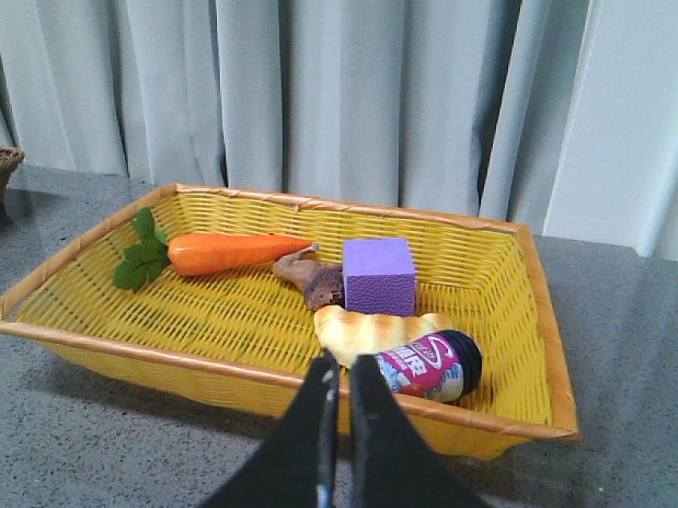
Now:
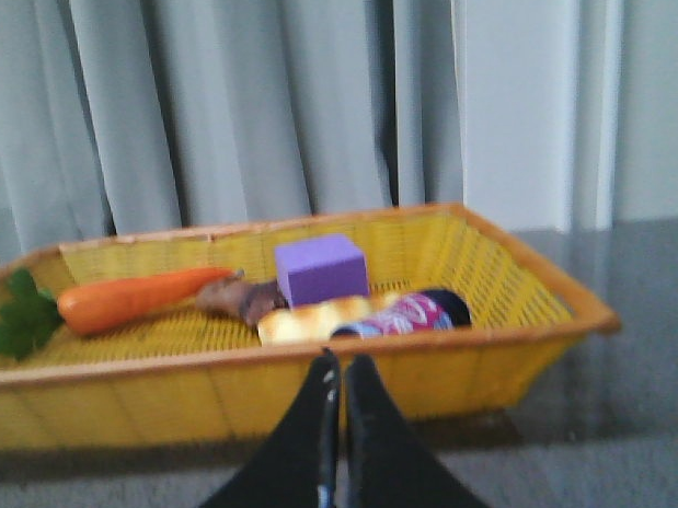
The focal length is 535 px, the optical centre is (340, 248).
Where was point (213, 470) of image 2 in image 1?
[251, 440]
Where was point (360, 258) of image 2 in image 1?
[412, 275]
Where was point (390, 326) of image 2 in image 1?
[408, 364]
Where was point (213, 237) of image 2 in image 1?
[300, 207]
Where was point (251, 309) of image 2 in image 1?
[313, 294]
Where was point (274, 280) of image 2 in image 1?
[340, 266]
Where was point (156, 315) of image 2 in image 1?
[242, 268]
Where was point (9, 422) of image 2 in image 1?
[120, 369]
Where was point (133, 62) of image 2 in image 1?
[261, 16]
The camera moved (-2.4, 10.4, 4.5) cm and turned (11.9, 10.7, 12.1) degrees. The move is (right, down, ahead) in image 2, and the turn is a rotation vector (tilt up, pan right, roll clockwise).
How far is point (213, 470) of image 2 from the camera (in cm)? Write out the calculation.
In image 1: (251, 440)
Lens distortion: small
With the camera's turn undone = (251, 440) rotated by (-11.9, -10.7, -12.1) degrees = (191, 619)
Disparity in y = 619 - 470 = 149 px
Pixels from centre = 619 - 248 = 371 px
Depth = (focal length · move down - pixels from centre · move ahead) / disparity = (535 · 10.4 - 371 · 4.5) / 149 = (5564 - 1669.5) / 149 = 3894.5 / 149 = 26.1 cm
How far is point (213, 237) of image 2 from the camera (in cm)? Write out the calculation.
In image 1: (300, 207)
Lens distortion: small
With the camera's turn undone = (300, 207) rotated by (-11.9, -10.7, -12.1) degrees = (200, 339)
Disparity in y = 339 - 237 = 102 px
Pixels from centre = 339 - 248 = 91 px
Depth = (focal length · move down - pixels from centre · move ahead) / disparity = (535 · 10.4 - 91 · 4.5) / 102 = (5564 - 409.5) / 102 = 5154.5 / 102 = 50.5 cm
